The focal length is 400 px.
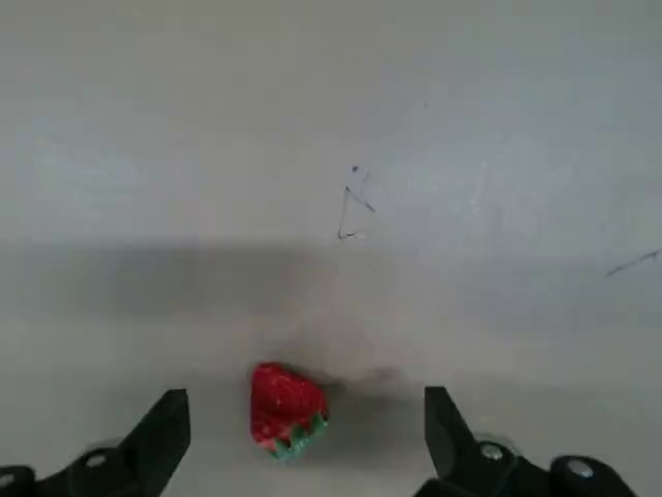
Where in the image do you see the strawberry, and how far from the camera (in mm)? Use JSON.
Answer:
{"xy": [287, 407], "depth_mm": 156}

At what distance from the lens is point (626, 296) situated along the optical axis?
168 mm

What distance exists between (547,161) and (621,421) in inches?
4.56

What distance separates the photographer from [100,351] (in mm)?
172

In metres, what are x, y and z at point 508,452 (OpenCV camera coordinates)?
(0.042, 0.048, 0.094)

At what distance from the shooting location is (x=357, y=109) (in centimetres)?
16.6

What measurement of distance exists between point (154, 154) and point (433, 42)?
0.12 meters

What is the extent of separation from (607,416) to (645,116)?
12.7cm

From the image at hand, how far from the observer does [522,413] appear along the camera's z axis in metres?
0.17

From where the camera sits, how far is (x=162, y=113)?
167 millimetres

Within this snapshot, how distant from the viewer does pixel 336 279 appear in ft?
0.56

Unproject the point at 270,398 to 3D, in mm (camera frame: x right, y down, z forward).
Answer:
(-25, 59, 158)

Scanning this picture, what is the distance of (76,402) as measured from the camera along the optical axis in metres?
0.17

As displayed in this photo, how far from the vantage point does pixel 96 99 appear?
167 mm

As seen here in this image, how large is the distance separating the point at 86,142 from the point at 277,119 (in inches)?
3.22
